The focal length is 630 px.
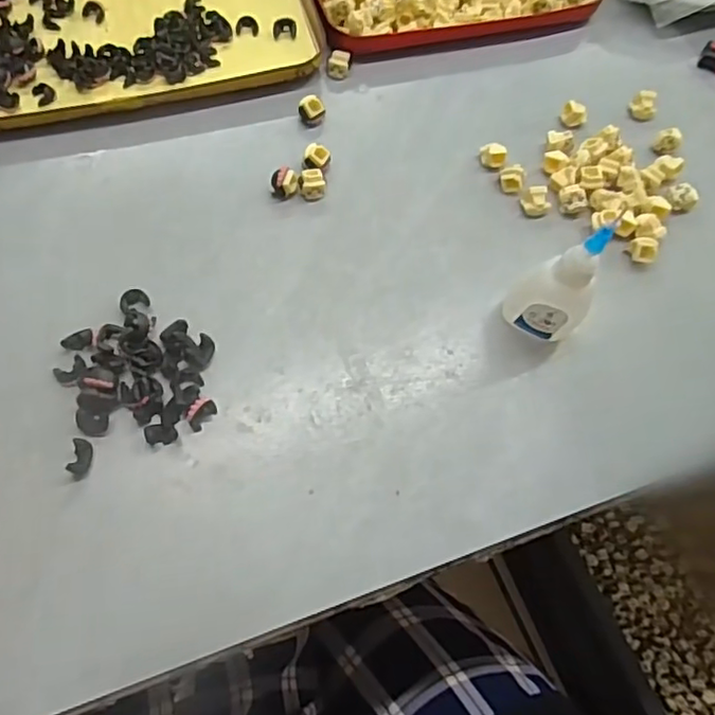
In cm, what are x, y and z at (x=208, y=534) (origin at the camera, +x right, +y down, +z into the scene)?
(-6.9, 8.0, 29.5)

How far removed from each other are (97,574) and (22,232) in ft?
0.621

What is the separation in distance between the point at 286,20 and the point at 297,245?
16.9cm

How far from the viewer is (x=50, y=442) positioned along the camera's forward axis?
29.9 centimetres

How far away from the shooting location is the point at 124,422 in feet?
0.996

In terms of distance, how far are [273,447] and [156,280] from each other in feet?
0.366

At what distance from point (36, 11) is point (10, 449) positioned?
300 mm

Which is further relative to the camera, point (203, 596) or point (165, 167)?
point (165, 167)

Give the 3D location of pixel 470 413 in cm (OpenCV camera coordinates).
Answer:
(5.5, 2.7, 33.1)

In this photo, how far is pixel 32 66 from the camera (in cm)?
36.9

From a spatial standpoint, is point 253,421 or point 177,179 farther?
point 177,179

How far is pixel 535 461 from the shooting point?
32.9 centimetres

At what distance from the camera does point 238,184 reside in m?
0.364

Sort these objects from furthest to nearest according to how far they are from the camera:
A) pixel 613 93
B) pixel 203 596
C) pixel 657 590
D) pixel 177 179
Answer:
pixel 657 590, pixel 613 93, pixel 177 179, pixel 203 596

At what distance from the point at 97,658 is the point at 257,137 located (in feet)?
0.946

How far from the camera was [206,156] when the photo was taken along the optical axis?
1.208 feet

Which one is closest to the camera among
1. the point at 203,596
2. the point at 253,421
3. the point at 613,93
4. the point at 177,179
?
the point at 203,596

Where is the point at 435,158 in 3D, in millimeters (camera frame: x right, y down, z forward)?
(48, -123, 387)

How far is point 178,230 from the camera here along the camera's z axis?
0.347 m

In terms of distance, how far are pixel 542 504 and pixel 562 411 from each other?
0.162 feet

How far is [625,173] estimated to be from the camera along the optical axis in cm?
37.8

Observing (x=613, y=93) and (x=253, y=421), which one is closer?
(x=253, y=421)

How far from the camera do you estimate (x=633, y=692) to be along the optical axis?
78.5 centimetres
